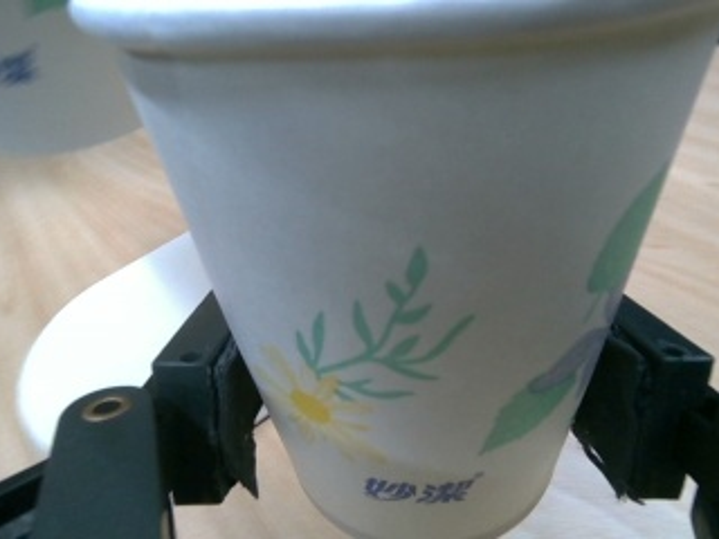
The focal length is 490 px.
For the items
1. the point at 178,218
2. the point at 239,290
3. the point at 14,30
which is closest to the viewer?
the point at 239,290

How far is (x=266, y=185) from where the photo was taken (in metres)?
0.043

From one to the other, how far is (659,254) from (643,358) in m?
0.166

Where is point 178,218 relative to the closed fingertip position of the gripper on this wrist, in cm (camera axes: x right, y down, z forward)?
(-10.7, -3.3, 14.9)

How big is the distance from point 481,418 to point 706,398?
35 millimetres

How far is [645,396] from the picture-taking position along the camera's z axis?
7.0 centimetres

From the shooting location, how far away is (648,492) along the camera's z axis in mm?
72

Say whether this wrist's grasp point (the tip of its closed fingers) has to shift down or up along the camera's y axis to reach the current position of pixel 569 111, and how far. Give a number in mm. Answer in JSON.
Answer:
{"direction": "up", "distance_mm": 19}

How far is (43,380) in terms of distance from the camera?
0.178m

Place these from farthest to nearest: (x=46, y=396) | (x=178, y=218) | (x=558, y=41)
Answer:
(x=178, y=218), (x=46, y=396), (x=558, y=41)

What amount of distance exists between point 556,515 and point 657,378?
9.1 cm

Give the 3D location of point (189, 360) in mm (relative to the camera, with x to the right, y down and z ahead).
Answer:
(-25, 13, 72)

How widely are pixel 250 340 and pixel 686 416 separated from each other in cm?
6.2

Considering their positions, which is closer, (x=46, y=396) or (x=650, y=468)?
(x=650, y=468)

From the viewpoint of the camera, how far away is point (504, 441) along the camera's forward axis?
0.217ft

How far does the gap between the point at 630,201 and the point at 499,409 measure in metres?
0.030

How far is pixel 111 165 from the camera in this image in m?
0.310

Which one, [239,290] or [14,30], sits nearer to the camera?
[239,290]

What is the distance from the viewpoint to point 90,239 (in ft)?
0.838

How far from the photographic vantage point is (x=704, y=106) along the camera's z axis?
0.296m

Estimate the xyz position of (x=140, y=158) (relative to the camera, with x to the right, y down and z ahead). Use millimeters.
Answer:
(-140, -71, 313)

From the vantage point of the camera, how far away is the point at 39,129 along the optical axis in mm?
109

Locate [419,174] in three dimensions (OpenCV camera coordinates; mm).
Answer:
(5, -8, 40)

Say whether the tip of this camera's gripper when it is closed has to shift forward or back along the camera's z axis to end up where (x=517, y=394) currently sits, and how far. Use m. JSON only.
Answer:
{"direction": "back", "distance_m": 0.052}

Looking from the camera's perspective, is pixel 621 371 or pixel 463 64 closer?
pixel 463 64

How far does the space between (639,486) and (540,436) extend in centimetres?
1.8

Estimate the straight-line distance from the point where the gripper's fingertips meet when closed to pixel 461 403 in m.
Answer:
0.054
